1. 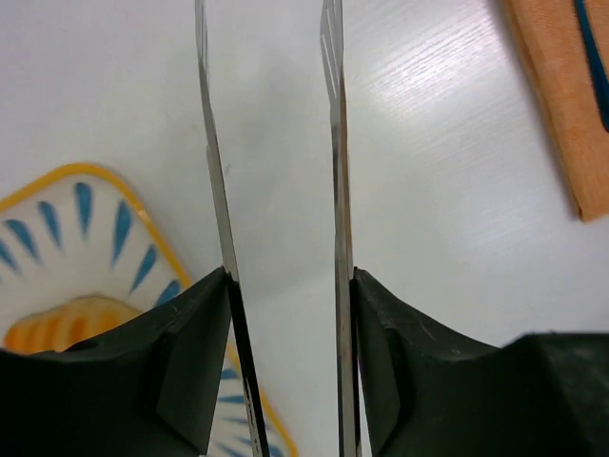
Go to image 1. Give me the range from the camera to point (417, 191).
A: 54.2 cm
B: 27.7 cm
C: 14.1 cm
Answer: B
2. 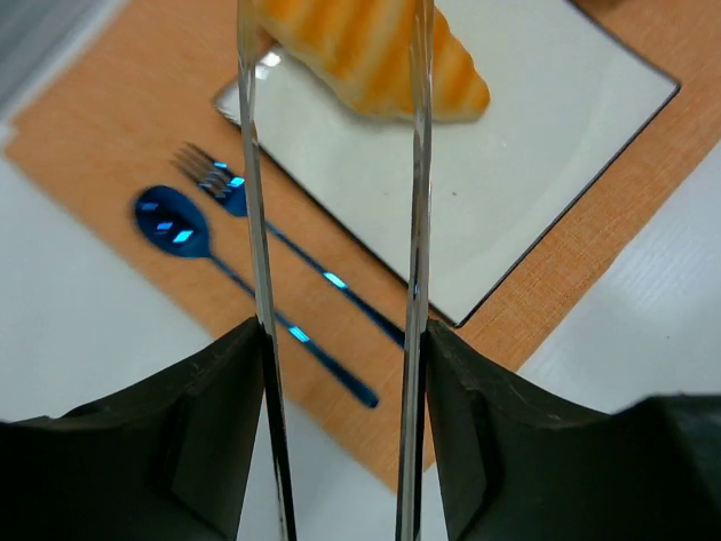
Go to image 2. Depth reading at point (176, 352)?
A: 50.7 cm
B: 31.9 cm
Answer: B
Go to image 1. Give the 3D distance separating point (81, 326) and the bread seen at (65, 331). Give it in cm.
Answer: 1.7 cm.
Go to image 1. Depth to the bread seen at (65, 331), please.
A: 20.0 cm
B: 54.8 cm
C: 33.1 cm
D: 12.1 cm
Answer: C
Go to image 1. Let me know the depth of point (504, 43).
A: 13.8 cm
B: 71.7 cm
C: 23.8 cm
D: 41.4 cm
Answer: C
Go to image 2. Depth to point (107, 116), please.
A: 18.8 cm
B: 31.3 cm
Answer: B
